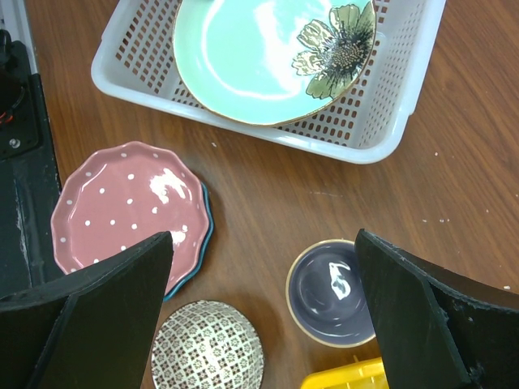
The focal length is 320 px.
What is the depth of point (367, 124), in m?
0.38
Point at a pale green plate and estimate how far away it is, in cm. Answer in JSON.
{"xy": [263, 62], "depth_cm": 32.0}
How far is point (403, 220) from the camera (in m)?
0.38
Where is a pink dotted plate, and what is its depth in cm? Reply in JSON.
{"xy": [132, 192], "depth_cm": 39.9}
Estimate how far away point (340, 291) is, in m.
0.36
